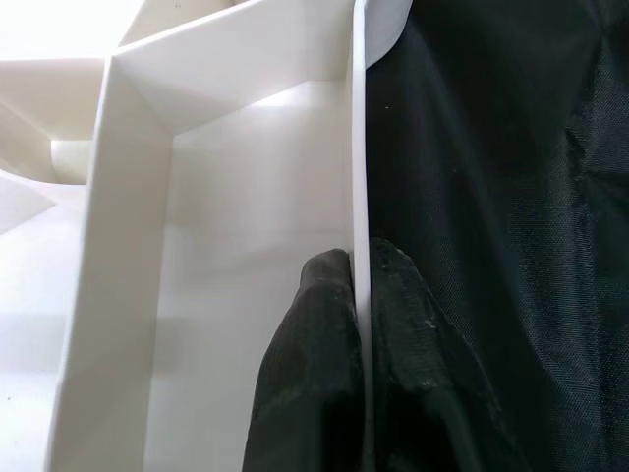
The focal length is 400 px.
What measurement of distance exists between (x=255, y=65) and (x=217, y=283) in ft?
0.255

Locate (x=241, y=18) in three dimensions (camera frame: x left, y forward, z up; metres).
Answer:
(0.025, 0.126, 0.070)

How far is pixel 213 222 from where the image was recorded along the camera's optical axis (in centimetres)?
14.5

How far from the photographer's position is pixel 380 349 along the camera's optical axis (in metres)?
0.062

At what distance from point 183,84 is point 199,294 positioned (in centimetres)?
7.5

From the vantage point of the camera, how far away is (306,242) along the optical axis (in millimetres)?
138

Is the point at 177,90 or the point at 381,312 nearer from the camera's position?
the point at 381,312

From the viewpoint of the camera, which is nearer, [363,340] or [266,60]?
[363,340]

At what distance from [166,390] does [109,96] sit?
3.83 inches

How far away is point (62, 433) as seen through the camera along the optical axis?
9.4cm

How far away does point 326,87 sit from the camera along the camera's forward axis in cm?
14.7

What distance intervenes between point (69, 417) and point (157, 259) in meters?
0.058

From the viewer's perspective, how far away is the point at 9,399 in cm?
14.6

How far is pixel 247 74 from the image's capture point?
0.467 feet

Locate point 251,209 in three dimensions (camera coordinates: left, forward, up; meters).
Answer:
(0.024, 0.142, 0.009)

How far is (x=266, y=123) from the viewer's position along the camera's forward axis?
14.8cm

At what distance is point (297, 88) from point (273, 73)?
0.035 feet

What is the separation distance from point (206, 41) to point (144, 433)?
0.128 meters

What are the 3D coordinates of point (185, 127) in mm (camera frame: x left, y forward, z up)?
(55, 161, 44)

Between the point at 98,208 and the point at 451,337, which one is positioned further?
the point at 98,208

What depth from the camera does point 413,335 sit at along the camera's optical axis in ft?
0.198
